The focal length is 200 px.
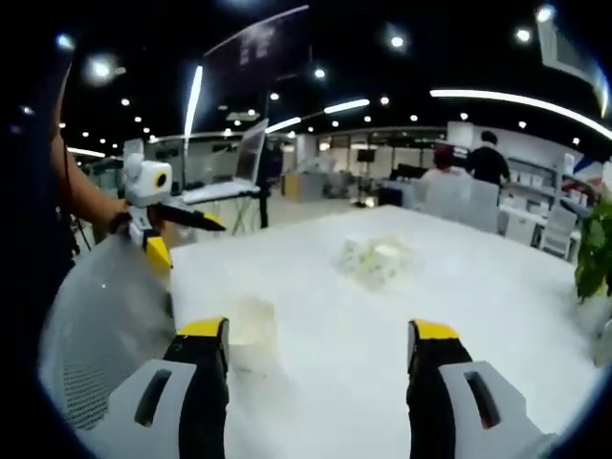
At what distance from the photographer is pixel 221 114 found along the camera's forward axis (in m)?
4.401

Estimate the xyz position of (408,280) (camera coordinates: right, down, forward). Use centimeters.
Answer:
(20.4, 10.6, 40.4)

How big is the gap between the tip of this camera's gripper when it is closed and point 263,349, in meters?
0.080

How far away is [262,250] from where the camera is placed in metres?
0.553

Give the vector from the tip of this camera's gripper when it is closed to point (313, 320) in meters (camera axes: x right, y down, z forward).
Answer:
(-0.015, 0.082, 0.168)

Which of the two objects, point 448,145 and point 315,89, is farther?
point 315,89

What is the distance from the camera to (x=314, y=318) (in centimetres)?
30.1

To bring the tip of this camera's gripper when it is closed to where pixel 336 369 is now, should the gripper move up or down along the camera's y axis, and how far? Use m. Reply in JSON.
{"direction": "down", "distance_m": 0.113}

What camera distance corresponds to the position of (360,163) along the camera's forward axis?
5.404 metres

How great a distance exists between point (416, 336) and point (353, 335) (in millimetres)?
201

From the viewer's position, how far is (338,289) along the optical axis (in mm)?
383

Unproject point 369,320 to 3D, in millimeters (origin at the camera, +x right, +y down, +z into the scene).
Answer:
(86, 141, 294)

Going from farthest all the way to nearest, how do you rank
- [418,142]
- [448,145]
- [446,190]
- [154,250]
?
[418,142] → [448,145] → [446,190] → [154,250]

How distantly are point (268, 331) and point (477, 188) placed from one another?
1.172 meters

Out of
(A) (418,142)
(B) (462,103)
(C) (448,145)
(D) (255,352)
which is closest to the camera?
(D) (255,352)

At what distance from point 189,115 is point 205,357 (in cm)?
586.3

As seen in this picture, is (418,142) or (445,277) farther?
(418,142)

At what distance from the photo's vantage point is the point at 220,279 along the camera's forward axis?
391 mm

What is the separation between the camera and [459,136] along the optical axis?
367.1 centimetres

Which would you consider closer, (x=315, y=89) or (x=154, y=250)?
(x=154, y=250)

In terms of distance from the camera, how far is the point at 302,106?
4.529 m

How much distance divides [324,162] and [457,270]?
545.8cm

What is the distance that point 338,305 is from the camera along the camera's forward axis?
335mm

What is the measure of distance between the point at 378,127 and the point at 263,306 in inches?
233.70

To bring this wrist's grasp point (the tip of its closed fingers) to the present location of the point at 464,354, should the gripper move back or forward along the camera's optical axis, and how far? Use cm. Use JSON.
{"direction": "back", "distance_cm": 7.0}

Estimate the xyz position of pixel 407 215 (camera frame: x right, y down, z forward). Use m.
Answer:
(0.504, -0.092, 1.028)

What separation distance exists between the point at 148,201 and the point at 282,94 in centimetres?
473.1
